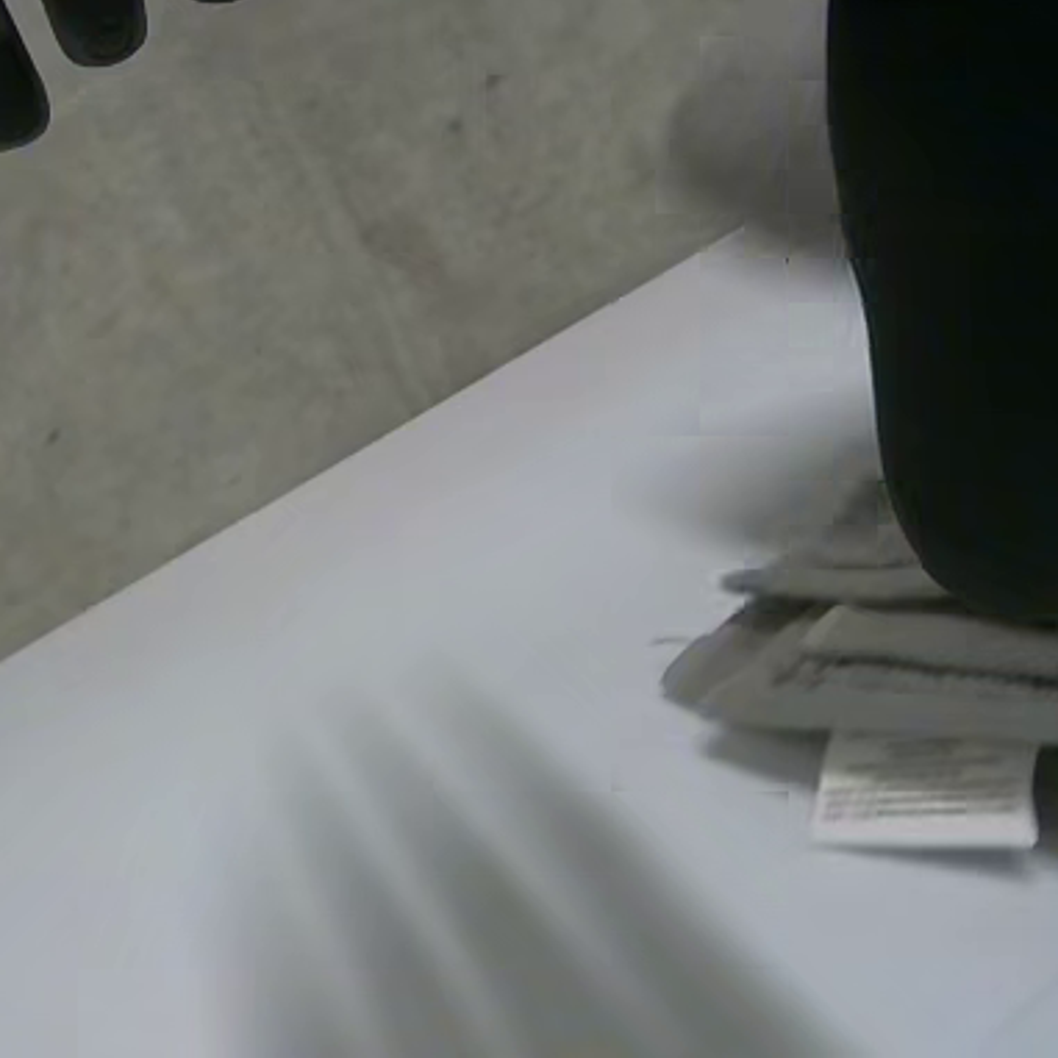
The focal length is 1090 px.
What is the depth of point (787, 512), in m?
0.356
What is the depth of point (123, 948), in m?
0.302
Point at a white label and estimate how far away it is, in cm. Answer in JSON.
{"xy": [926, 787], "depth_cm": 21.2}
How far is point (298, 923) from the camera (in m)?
0.276
